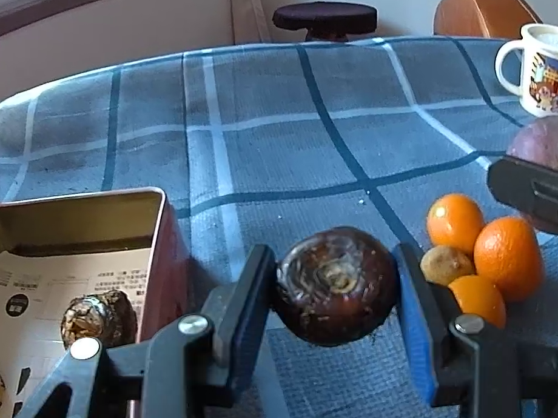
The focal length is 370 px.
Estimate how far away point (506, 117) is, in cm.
38.8
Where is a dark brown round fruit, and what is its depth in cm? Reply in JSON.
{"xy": [336, 282], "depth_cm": 9.9}
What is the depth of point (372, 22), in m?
1.99
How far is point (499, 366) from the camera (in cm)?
6.1
